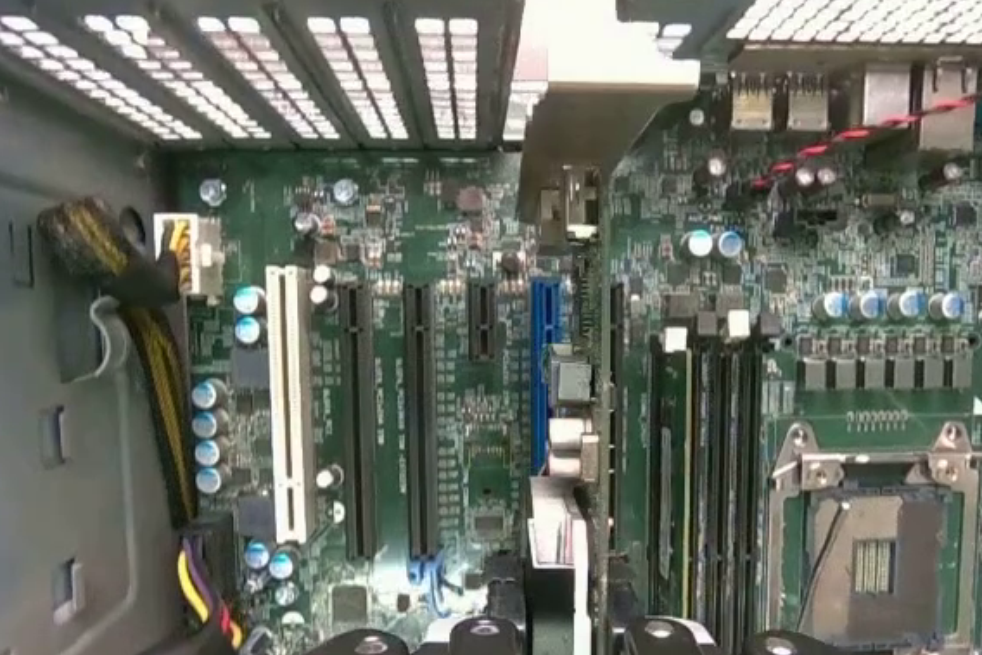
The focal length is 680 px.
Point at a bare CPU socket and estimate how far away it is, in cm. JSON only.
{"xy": [877, 559], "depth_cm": 23.7}
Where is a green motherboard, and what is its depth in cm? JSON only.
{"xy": [452, 474], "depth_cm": 22.6}
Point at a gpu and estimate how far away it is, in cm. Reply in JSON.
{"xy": [559, 604], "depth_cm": 12.6}
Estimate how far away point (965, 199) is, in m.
0.23
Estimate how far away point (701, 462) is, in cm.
22.9
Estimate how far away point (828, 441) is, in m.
0.23
